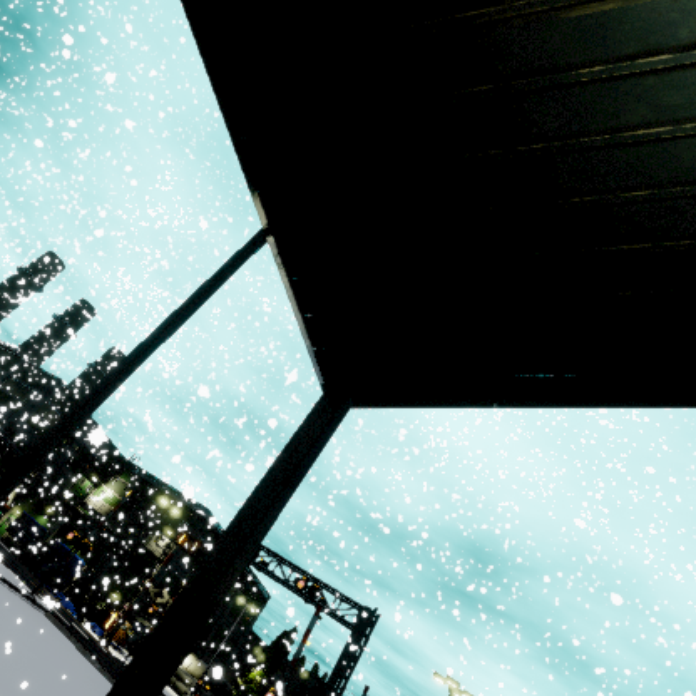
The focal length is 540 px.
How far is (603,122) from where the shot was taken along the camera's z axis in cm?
358

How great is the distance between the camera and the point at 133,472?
222 feet

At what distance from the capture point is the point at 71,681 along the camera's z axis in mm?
20386

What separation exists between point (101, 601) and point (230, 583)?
2303 inches

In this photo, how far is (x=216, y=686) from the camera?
2513 inches

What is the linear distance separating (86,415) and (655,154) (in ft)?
23.0

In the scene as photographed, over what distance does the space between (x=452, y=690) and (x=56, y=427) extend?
33201 mm

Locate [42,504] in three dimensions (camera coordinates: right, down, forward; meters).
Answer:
(-33.83, 16.72, 58.91)

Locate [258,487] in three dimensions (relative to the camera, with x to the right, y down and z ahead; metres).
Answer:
(-0.91, 1.33, 5.42)

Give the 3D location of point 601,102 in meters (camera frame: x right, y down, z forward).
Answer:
(1.65, -1.64, 3.48)

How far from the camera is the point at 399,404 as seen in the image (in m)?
6.21

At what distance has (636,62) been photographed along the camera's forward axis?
3.28 m

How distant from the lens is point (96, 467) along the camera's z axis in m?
68.2

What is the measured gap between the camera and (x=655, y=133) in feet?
11.8

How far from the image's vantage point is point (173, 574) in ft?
203
